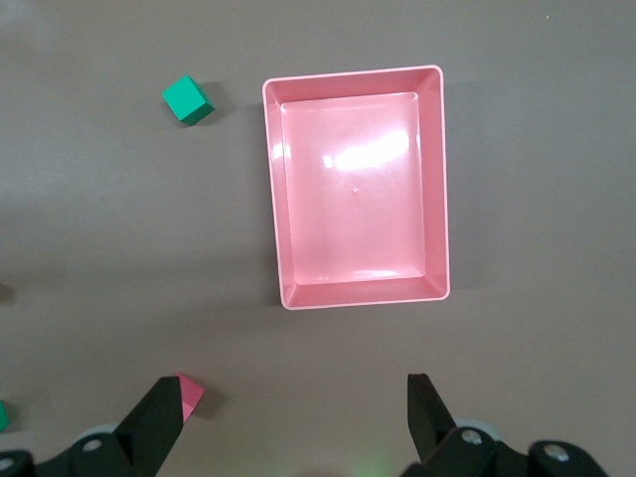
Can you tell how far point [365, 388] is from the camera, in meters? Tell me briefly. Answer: Point [365, 388] lies at roughly 0.670 meters from the camera.
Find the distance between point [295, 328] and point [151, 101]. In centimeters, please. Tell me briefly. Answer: Going straight from point [295, 328] to point [151, 101] covers 43.9 centimeters.
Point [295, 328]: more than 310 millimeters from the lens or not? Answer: Yes.
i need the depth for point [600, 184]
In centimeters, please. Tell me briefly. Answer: The distance between the lens and point [600, 184] is 60.8 centimeters.
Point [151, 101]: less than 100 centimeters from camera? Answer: Yes.
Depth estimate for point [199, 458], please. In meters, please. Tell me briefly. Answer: Seen from the camera, point [199, 458] lies at a depth of 0.700 meters.
